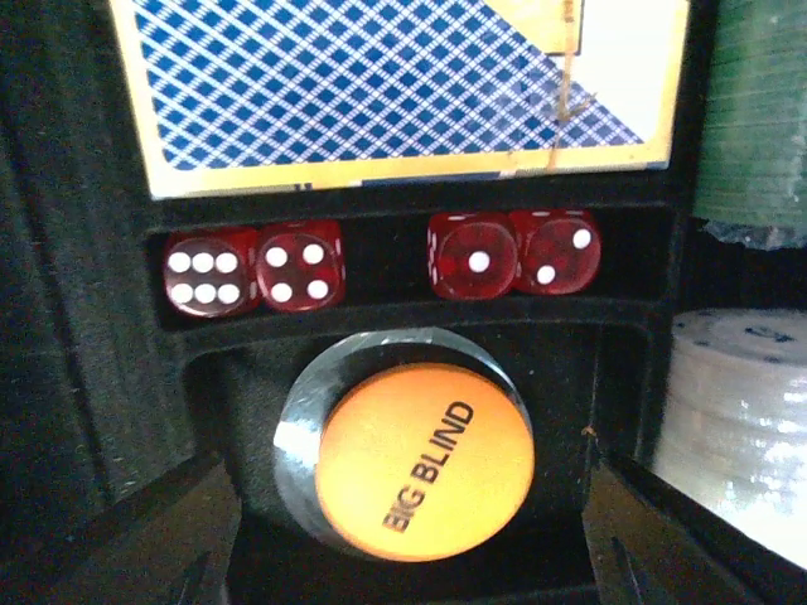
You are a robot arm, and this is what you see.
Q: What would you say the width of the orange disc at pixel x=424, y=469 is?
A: For the orange disc at pixel x=424, y=469, the width is 4.8cm.
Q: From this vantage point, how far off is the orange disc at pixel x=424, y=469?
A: Seen from the camera, the orange disc at pixel x=424, y=469 lies at a depth of 10.8cm.
